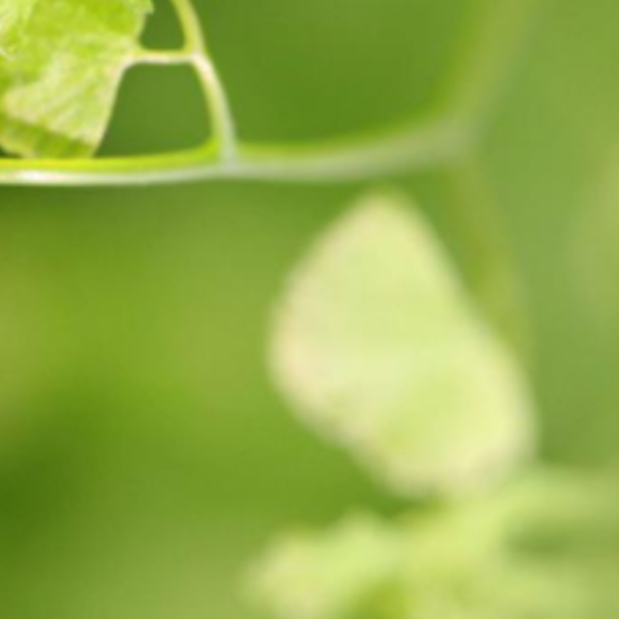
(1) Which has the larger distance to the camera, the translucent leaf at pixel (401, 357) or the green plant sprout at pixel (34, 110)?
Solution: The translucent leaf
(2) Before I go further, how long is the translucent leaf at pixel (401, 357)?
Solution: 2 cm
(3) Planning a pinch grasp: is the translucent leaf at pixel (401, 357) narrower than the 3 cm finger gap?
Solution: Yes
